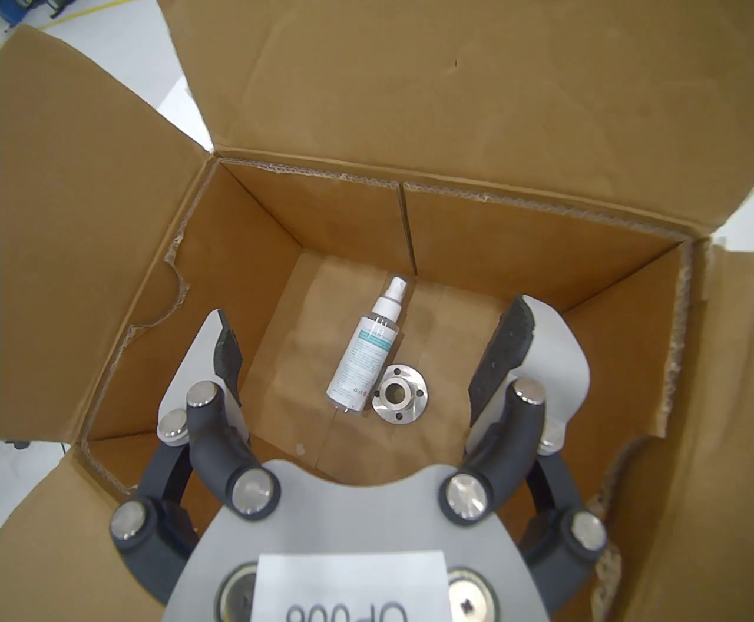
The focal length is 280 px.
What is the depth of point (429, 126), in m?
0.138
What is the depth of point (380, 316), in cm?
27.4
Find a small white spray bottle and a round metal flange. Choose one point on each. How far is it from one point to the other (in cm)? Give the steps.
Small white spray bottle: at (375, 333), depth ≈ 26.7 cm
Round metal flange: at (402, 394), depth ≈ 27.0 cm
Difference across the image ≈ 6.4 cm
Depth difference = 27.0 − 26.7 = 0.3 cm
Total distance = √(difference across the image² + depth difference²) = √(6.4² + 0.3²) = 6.4 cm
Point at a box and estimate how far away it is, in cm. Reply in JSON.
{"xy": [566, 156], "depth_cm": 12.0}
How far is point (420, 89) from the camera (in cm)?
12.8
